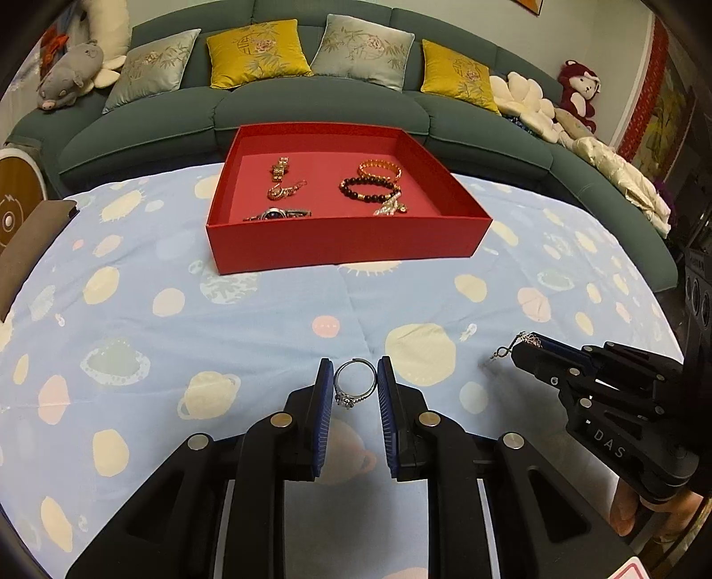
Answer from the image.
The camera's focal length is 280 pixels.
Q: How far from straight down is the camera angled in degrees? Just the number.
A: 40
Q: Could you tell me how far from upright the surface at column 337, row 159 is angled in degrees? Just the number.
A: 86
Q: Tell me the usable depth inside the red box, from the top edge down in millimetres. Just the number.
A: 47
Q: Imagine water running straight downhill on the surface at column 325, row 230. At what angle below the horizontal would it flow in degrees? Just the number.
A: 88
